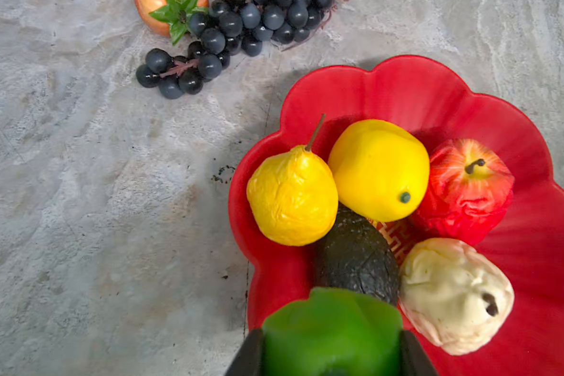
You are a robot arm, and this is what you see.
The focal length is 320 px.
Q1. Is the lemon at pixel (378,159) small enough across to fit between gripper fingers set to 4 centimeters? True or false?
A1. false

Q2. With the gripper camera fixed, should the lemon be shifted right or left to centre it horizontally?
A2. left

